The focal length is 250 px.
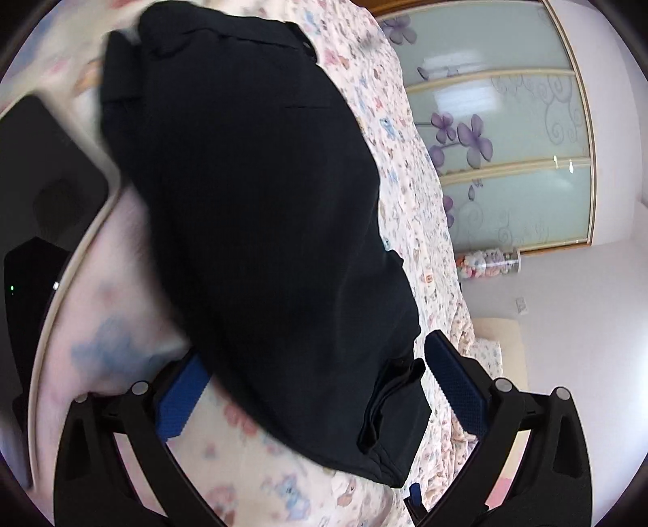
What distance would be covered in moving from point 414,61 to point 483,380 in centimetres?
227.6

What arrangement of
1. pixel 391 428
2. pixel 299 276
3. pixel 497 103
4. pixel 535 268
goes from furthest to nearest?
pixel 535 268 > pixel 497 103 > pixel 391 428 > pixel 299 276

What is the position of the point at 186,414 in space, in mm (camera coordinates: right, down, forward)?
(-49, 54, 68)

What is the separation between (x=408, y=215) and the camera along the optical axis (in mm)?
504

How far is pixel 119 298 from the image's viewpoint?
0.07m

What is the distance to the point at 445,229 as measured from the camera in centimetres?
116.7

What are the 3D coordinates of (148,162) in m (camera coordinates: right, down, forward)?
(-0.069, -0.041, 0.075)

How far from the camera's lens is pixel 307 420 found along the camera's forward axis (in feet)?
0.45

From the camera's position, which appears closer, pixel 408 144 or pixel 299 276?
pixel 299 276

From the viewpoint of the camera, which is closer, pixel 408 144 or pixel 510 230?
pixel 408 144

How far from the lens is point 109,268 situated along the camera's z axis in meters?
0.06

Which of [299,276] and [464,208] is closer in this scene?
[299,276]

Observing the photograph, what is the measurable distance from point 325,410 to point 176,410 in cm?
11.9

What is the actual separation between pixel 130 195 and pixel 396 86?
0.86 m

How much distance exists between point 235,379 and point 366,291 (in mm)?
141

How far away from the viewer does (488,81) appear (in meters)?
1.25

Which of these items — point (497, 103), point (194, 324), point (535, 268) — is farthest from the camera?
point (535, 268)

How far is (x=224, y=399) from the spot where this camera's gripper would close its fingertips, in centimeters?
6.3

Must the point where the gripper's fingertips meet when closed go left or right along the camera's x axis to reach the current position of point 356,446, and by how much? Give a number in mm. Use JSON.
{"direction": "right", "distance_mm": 32}

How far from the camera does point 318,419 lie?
0.481 ft

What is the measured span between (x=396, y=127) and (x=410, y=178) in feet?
0.56

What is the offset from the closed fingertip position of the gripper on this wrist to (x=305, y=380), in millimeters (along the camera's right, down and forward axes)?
(-10, 34, 7)

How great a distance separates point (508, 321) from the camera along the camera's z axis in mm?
1475

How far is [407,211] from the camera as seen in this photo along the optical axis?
500 millimetres

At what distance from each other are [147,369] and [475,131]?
232.1cm

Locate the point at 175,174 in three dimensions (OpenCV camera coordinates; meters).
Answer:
(-0.060, -0.036, 0.083)

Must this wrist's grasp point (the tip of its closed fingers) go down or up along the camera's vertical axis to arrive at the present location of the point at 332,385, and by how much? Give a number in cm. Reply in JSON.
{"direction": "down", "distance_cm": 5.2}
